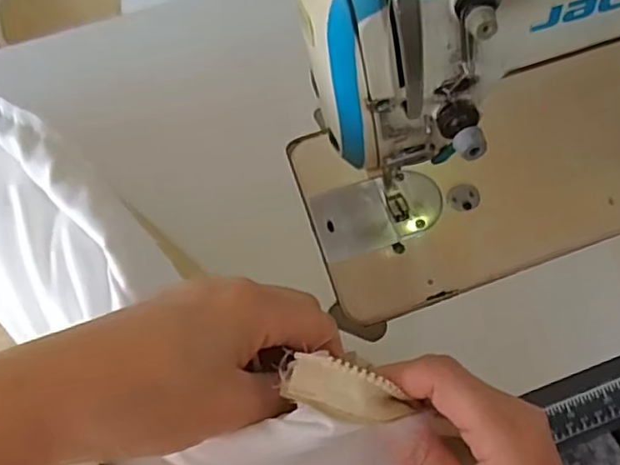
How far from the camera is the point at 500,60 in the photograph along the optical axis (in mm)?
338

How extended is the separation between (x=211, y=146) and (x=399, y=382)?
2.102 ft

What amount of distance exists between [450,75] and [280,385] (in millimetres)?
187

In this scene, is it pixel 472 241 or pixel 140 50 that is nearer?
pixel 472 241

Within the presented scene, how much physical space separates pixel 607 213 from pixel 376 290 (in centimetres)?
17.7

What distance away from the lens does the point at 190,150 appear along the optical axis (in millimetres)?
851

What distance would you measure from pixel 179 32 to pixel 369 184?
1.313 ft

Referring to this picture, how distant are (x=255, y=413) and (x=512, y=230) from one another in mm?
267

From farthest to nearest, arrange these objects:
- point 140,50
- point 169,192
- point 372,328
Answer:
point 169,192
point 140,50
point 372,328

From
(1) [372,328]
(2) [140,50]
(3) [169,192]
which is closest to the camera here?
(1) [372,328]

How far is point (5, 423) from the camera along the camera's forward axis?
0.208m

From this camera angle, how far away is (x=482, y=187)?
0.473 meters

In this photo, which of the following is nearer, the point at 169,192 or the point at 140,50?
the point at 140,50

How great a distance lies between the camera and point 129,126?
828 millimetres

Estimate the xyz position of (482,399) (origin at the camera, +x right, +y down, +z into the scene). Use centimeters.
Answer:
(6.8, 6.5, 24.3)

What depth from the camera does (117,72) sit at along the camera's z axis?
79.6 cm

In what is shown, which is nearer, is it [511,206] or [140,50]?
[511,206]

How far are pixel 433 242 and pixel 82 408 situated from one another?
29.4 centimetres

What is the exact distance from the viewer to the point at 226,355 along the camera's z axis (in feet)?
0.788

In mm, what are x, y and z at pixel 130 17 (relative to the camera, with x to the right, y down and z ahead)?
(-188, -236, 767)

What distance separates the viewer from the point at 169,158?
0.853m

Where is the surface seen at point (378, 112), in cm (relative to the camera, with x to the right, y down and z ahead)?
(4.0, -6.6, 35.5)

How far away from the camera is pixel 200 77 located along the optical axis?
0.810 m
